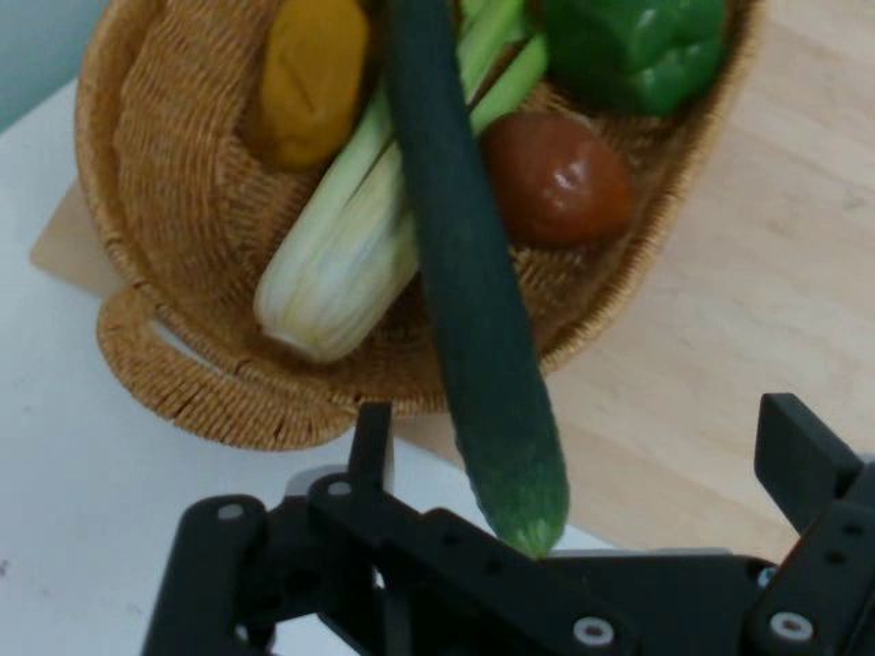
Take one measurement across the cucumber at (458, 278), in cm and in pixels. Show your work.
Physical size: about 3.7 cm
Edge pixels: (422, 288), (511, 266)
Size in pixels = sqrt((511 - 422)^2 + (288 - 266)^2) = 92 px
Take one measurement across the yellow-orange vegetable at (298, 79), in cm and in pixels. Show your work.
Physical size: about 4.5 cm
Edge pixels: (263, 71), (360, 94)
Size in pixels = sqrt((360 - 263)^2 + (94 - 71)^2) = 100 px
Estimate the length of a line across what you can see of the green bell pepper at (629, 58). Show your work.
Physical size: about 8.6 cm
Edge pixels: (550, 58), (722, 58)
Size in pixels = 722 - 550 = 172 px
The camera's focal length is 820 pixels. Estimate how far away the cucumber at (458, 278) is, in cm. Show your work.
Depth = focal length * physical size / size in pixels = 820 * 3.7 / 92 = 33.0 cm
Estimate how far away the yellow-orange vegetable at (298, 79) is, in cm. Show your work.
Depth = focal length * physical size / size in pixels = 820 * 4.5 / 100 = 36.9 cm
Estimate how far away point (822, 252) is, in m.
0.452
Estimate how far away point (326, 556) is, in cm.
13.0
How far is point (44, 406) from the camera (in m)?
0.405
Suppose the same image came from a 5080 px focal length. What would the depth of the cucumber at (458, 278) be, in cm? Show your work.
Depth = focal length * physical size / size in pixels = 5080 * 3.7 / 92 = 204.3 cm
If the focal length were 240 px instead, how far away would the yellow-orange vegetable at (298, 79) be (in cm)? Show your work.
Depth = focal length * physical size / size in pixels = 240 * 4.5 / 100 = 10.8 cm
